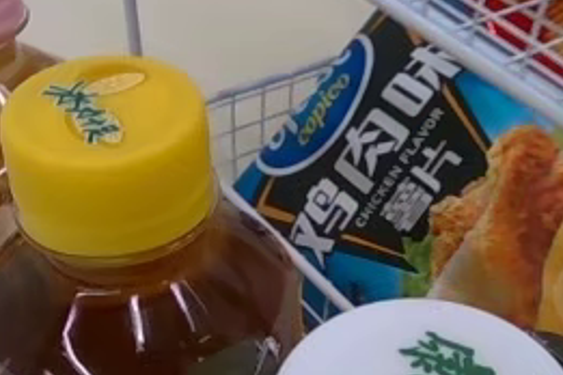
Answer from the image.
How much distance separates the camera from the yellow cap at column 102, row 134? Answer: Roughly 0.12 m.
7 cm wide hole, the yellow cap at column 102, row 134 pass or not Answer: Yes.
